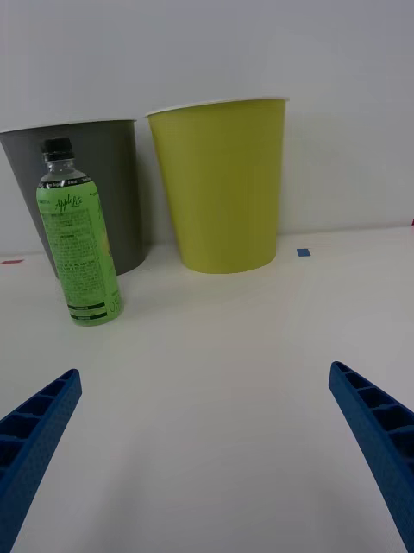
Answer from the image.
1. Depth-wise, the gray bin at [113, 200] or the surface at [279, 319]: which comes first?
surface at [279, 319]
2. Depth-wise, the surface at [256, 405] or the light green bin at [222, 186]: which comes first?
surface at [256, 405]
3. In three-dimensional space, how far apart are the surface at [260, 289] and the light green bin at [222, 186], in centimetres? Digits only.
14.5
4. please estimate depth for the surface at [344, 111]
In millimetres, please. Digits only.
560
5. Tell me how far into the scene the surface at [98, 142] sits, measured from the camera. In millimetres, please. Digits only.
451
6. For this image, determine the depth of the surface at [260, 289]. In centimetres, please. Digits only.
45.1
